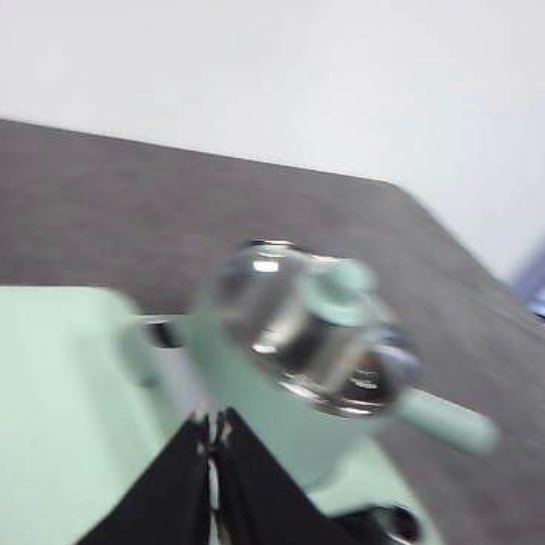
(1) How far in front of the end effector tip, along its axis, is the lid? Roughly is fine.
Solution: 29 cm.
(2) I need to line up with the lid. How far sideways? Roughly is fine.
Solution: Right 6 cm.
